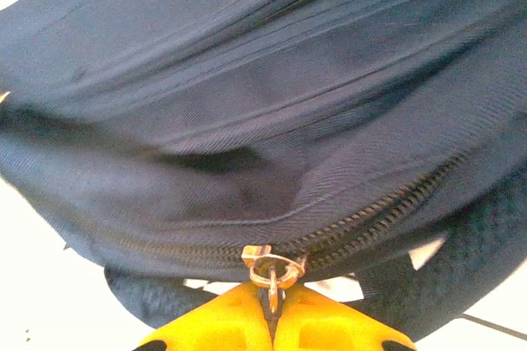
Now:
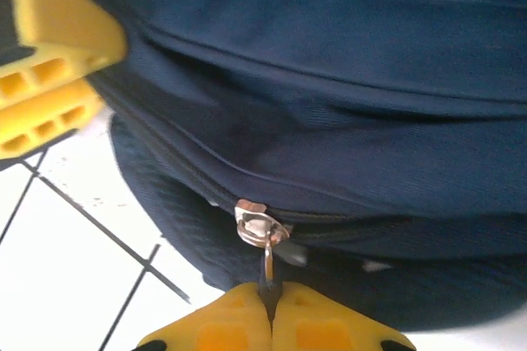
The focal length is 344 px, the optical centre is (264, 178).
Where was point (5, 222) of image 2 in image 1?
out of view
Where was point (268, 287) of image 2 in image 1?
on the gripper
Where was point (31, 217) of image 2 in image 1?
out of view
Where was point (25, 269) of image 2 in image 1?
out of view
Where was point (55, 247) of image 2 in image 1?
out of view
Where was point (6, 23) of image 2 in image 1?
out of view
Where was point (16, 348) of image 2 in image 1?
out of view
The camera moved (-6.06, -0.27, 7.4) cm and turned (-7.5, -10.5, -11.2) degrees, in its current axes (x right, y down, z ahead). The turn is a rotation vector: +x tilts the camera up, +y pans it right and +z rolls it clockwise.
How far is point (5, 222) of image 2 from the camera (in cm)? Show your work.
Match in image 1: out of view, so can't triangulate
Depth ≈ 20.9 cm
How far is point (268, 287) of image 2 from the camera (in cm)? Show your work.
Match in image 1: it moves with the camera, so can't triangulate
Depth ≈ 8.7 cm
